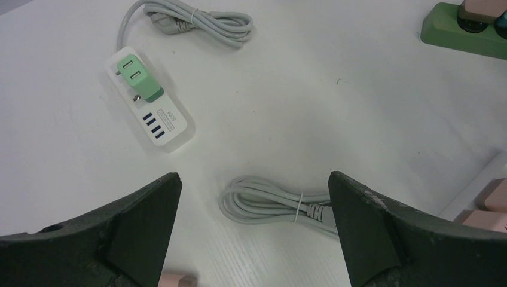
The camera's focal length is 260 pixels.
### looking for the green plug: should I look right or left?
left

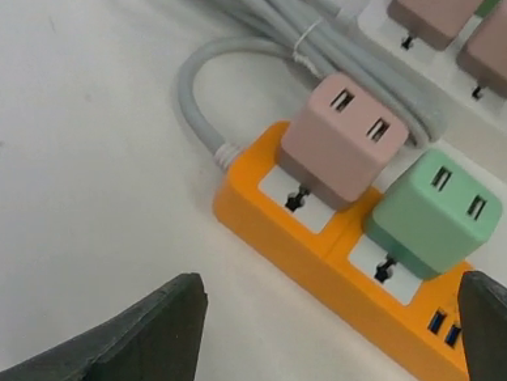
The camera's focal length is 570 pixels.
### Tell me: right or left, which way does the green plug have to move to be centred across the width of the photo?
left

